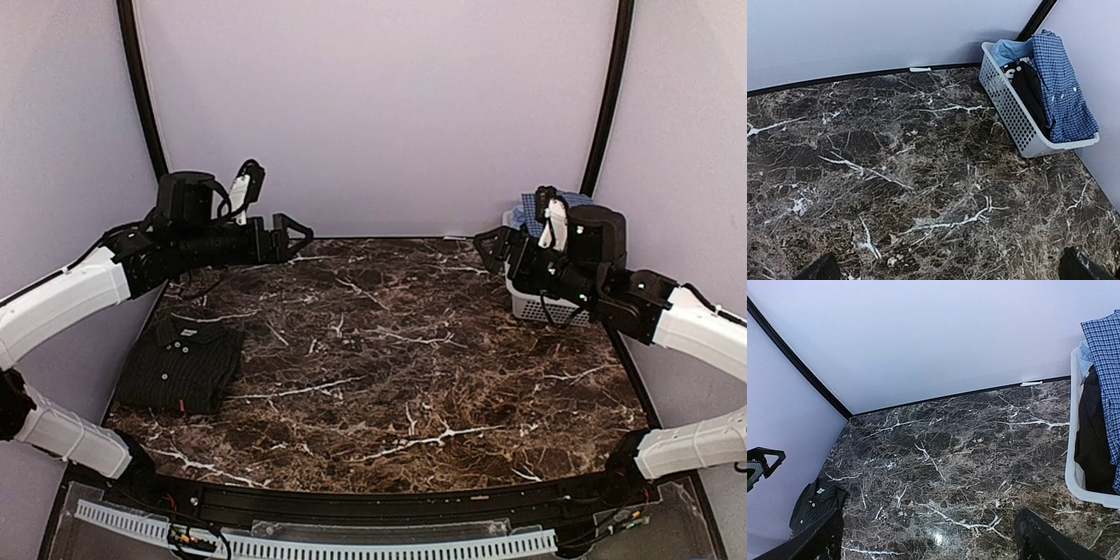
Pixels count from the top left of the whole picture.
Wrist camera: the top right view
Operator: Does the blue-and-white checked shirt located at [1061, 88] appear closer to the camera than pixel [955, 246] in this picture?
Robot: no
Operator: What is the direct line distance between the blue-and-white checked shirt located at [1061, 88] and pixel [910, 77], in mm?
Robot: 375 millimetres
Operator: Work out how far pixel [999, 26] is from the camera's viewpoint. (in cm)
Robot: 70.7 centimetres
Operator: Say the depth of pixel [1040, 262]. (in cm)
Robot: 43.6 centimetres
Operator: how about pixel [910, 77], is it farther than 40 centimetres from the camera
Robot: yes
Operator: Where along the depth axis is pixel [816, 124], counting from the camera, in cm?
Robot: 44.4 centimetres
